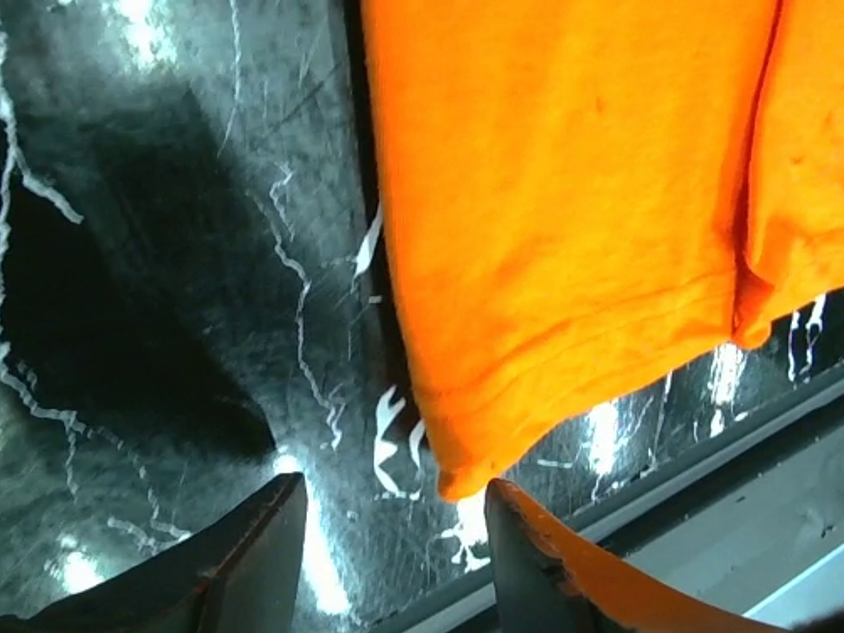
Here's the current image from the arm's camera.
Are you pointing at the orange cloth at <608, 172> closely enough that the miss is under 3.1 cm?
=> Nope
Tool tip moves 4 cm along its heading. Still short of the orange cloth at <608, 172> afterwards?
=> Yep
